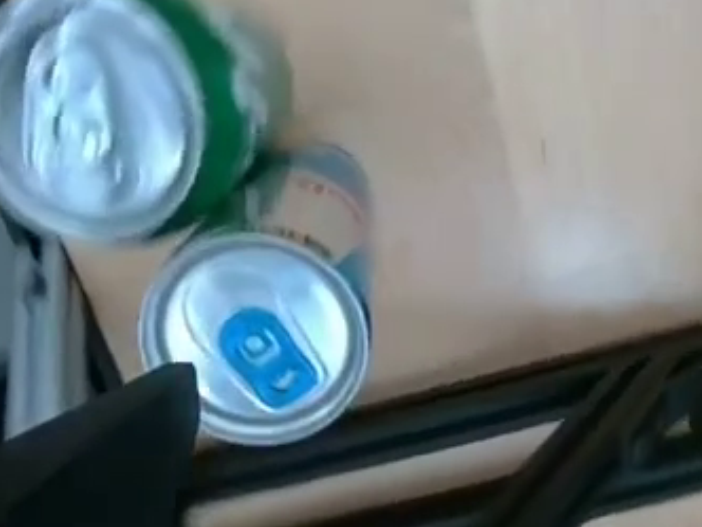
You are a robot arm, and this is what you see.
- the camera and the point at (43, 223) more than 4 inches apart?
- yes
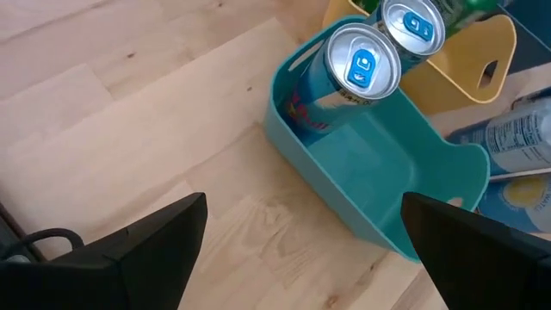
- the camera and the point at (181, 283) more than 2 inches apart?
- yes
